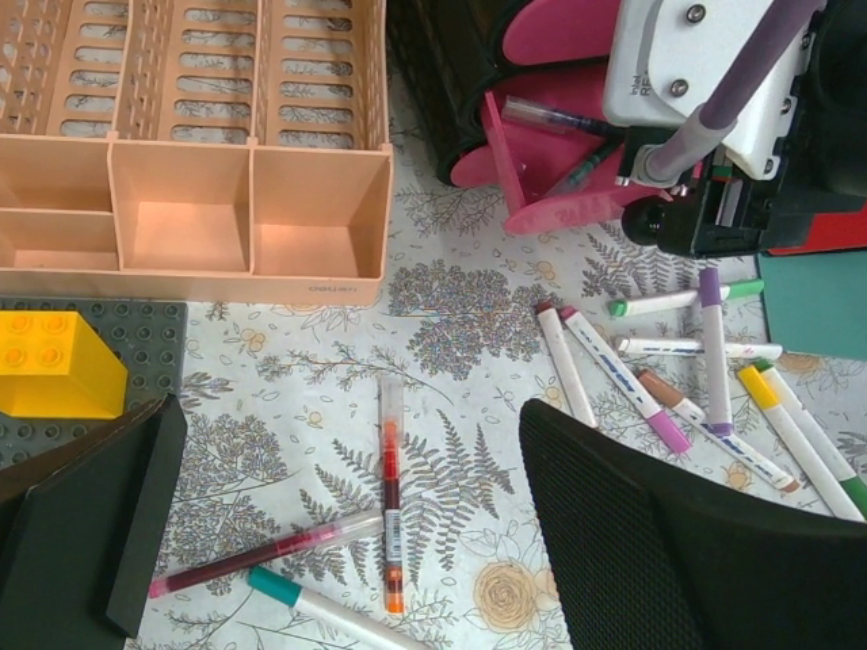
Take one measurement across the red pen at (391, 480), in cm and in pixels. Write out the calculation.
True span ≈ 14.2 cm
Edges: (391, 377), (391, 612)
Span in the image = 612 - 377 = 235 px
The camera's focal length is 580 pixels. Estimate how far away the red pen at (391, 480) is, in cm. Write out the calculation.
Distance = focal length × true span / span in the image = 580 × 14.2 / 235 = 35.0 cm
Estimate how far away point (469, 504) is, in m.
0.369
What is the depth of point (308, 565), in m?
0.347
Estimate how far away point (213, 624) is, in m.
0.332
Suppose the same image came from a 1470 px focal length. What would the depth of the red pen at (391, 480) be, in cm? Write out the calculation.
Distance = focal length × true span / span in the image = 1470 × 14.2 / 235 = 88.8 cm
